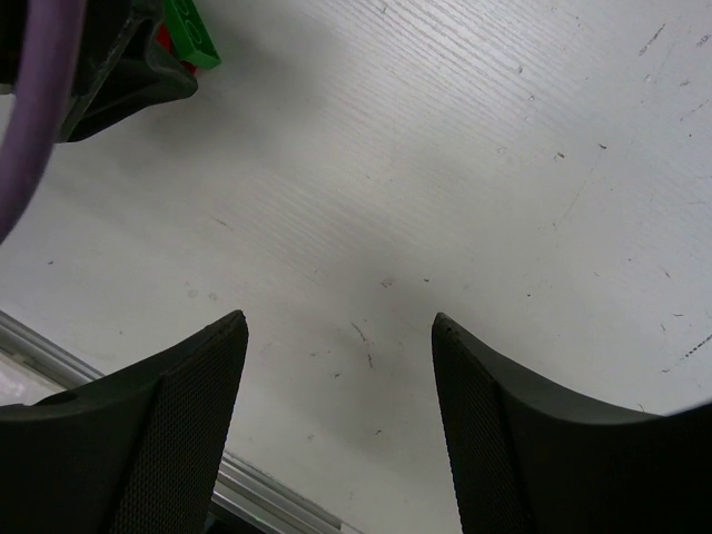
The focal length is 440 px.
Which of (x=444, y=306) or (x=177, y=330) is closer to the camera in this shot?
(x=444, y=306)

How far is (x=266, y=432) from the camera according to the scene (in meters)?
0.322

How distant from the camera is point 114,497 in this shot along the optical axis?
70mm

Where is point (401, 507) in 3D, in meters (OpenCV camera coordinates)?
(0.033, 0.175, 0.323)

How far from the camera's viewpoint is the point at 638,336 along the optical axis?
0.869 ft

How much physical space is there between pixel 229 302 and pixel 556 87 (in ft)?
0.784

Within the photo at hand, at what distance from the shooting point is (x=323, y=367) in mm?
301

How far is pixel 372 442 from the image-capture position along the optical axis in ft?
1.022

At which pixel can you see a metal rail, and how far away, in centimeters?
[268,495], 33.8 centimeters

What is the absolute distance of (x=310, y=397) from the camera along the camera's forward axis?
1.014 feet

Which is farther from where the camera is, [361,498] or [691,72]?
[361,498]

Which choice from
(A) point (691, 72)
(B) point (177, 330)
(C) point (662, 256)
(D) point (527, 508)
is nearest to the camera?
(D) point (527, 508)

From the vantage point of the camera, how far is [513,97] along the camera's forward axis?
0.241 metres

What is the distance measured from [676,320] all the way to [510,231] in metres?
0.114

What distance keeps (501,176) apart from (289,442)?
235 millimetres

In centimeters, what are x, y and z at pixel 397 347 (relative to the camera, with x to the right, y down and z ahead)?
(2.7, 4.9, 28.9)

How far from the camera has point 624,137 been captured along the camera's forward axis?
0.780ft

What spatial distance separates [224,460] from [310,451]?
0.234ft
